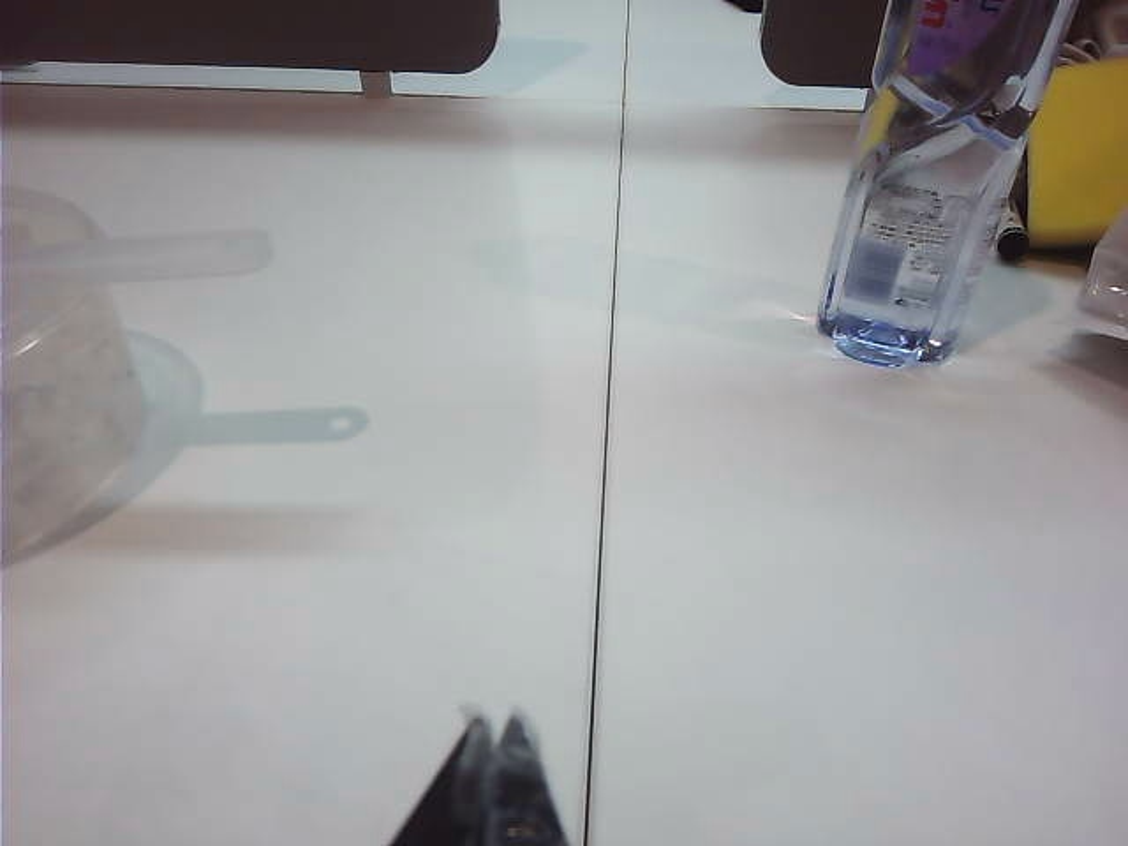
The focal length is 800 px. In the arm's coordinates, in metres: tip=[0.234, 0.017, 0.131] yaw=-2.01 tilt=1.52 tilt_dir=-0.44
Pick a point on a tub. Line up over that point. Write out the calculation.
Tub: pixel (53, 406)
Going straight down, the gripper lands: below the picture
Error right in the picture: about -0.163 m
Error up in the picture: about 0.159 m
Picture right, in the arm's axes = (cos(yaw), sin(yaw)) = (cos(-2.01), sin(-2.01)) = (-0.425, -0.905)
Picture up, in the arm's axes = (-sin(yaw), cos(yaw)) = (0.905, -0.425)
Move = error right * picture right + error up * picture up = -0.163 * (-0.425, -0.905) + 0.159 * (0.905, -0.425) = (0.213, 0.080) m
Goal = tip + move = (0.234, 0.017) + (0.213, 0.080) = (0.447, 0.097) m
Distance to move = sqrt(0.213^2 + 0.080^2) = 0.228 m
Already lined up (within 0.02 m)? 0.228 >= 0.02, so no
